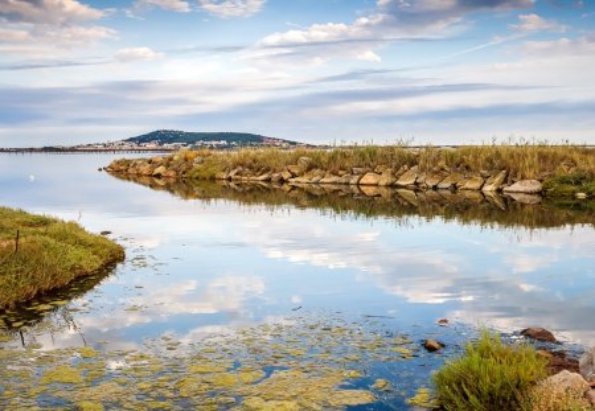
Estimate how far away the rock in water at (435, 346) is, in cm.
1198.4
